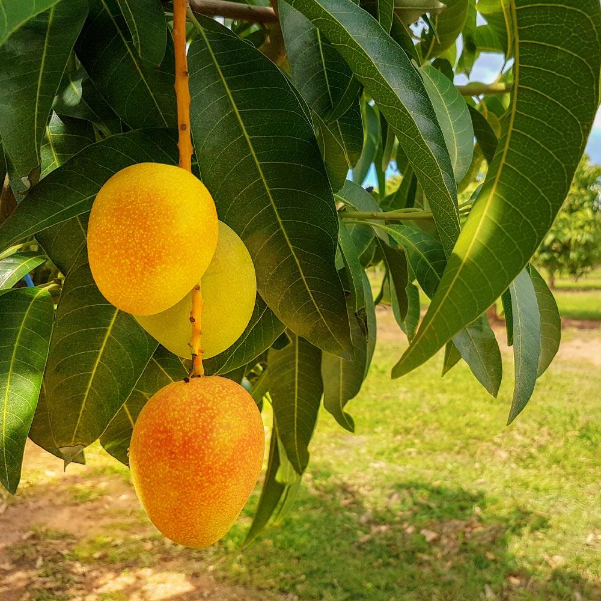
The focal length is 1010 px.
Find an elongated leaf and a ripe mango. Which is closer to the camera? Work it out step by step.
Elongated leaf: at (268, 183), depth: about 71.7 cm
Ripe mango: at (196, 457), depth: about 58.8 cm
Compare the depths: 58.8 < 71.7
Closer: ripe mango
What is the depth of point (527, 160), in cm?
57.0
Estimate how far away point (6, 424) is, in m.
0.883
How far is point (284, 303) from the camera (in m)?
0.722
